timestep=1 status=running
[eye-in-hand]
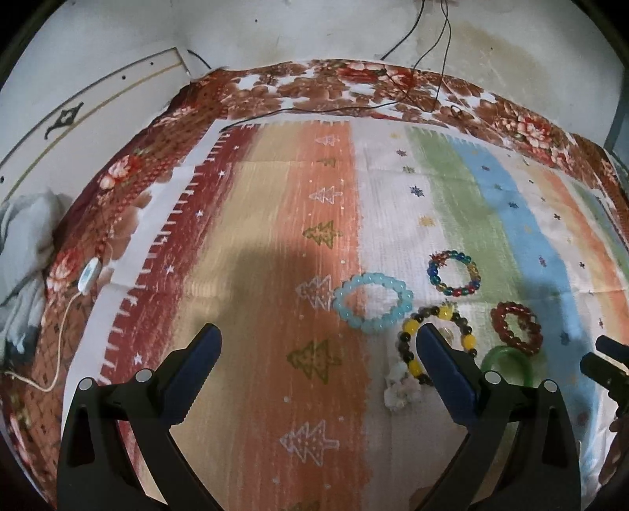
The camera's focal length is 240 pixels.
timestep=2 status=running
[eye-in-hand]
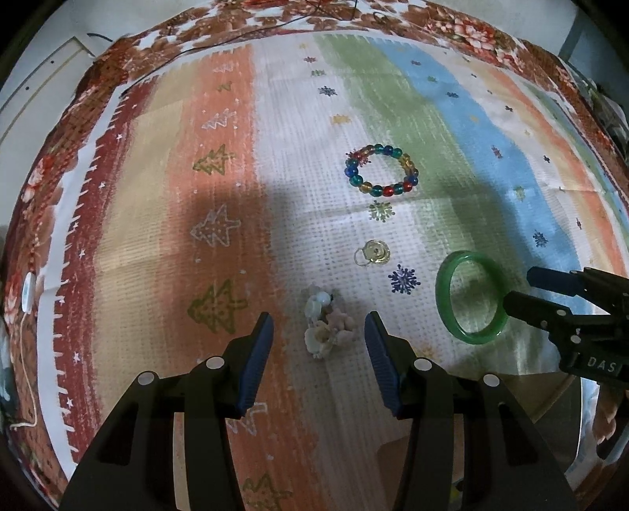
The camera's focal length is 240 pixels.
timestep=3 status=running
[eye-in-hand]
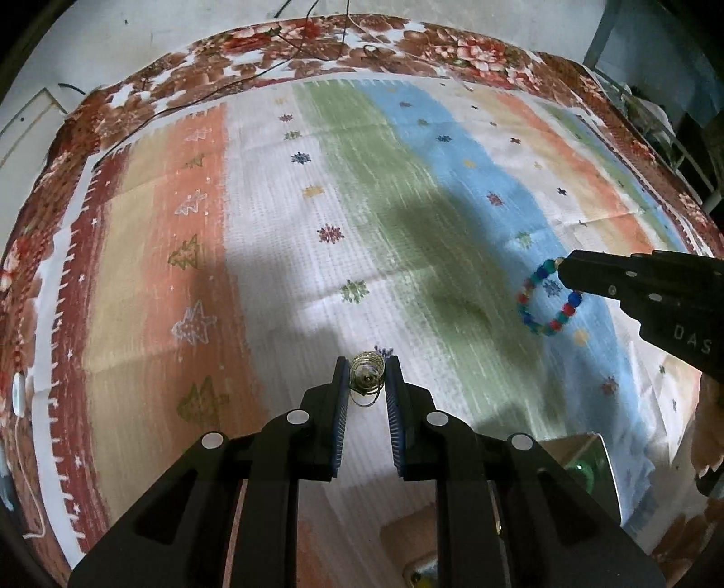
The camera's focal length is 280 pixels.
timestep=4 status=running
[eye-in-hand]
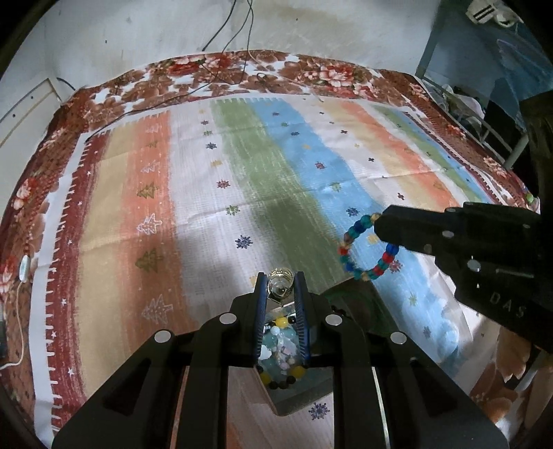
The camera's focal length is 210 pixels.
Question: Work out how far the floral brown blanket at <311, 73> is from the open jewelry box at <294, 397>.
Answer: Roughly 103.1 cm in a straight line.

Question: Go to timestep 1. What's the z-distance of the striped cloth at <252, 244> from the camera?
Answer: The striped cloth at <252, 244> sits about 26.1 cm away.

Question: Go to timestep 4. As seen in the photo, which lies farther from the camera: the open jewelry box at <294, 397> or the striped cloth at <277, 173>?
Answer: The striped cloth sits farther back.

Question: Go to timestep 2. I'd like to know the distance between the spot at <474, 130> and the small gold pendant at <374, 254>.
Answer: 23.9 cm

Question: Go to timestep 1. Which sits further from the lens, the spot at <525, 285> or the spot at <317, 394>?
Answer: The spot at <525, 285> is the more distant one.

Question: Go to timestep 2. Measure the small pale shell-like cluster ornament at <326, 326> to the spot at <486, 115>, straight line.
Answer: It's about 37.6 cm.

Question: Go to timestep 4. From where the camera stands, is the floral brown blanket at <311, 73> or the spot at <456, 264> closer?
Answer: Looks like the spot at <456, 264>.

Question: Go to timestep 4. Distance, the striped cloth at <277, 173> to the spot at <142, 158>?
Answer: Straight line: 28.4 cm.

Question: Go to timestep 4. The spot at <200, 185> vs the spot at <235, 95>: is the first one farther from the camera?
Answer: nope

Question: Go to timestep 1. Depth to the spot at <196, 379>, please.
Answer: Around 8.0 cm.

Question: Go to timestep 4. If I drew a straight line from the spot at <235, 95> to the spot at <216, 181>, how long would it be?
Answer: Looks like 39.6 cm.

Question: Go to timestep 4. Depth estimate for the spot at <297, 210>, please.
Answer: The camera is 33.2 cm from the spot at <297, 210>.

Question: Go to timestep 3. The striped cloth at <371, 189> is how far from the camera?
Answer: Depth: 26.6 cm.

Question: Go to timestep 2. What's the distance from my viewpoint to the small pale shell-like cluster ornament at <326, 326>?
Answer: Roughly 14.8 cm.

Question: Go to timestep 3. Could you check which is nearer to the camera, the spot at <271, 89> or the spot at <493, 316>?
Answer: The spot at <493, 316> is the nearer one.

